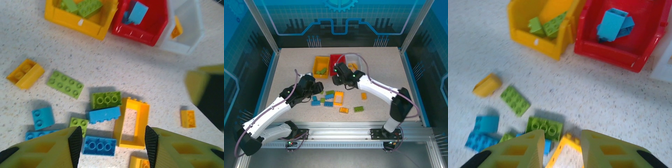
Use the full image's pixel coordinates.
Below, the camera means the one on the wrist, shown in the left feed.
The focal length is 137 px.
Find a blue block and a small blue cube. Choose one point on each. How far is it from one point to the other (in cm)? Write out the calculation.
Blue block: at (104, 114), depth: about 26.1 cm
Small blue cube: at (42, 117), depth: about 21.9 cm
Gap in the image plane: about 9.7 cm
Depth gap = 26.1 - 21.9 = 4.2 cm
Total distance = sqrt(gap in the image plane^2 + depth gap^2) = sqrt(9.7^2 + 4.2^2) = 10.6 cm
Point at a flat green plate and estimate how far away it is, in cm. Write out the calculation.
Pixel: (65, 84)
Edges: (49, 76), (80, 92)
Size in the image = sqrt((80 - 49)^2 + (92 - 76)^2) = 35 px
Actual size: about 6.4 cm
Depth = focal length * actual size / size in the image = 137 * 6.4 / 35 = 25.1 cm
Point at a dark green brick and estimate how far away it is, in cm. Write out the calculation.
Pixel: (106, 99)
Edges: (90, 101), (121, 98)
Size in the image = sqrt((121 - 90)^2 + (101 - 98)^2) = 31 px
Actual size: about 6.6 cm
Depth = focal length * actual size / size in the image = 137 * 6.6 / 31 = 29.2 cm
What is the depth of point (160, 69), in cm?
38.6
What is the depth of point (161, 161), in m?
0.064
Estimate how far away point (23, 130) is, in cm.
22.8
